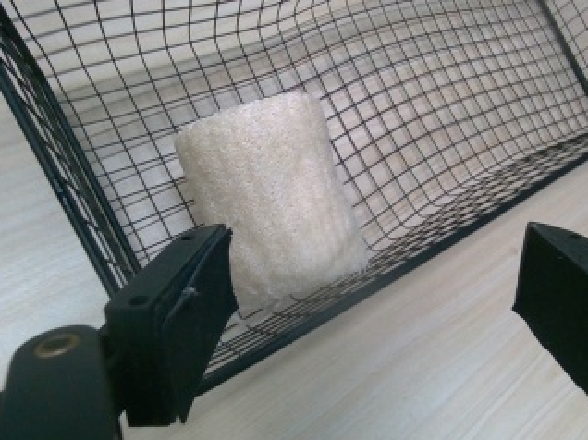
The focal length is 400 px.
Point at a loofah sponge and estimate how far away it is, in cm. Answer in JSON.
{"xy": [254, 150], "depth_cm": 15.1}
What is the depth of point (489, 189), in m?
0.25
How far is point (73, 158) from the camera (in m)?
0.18
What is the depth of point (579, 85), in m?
0.33
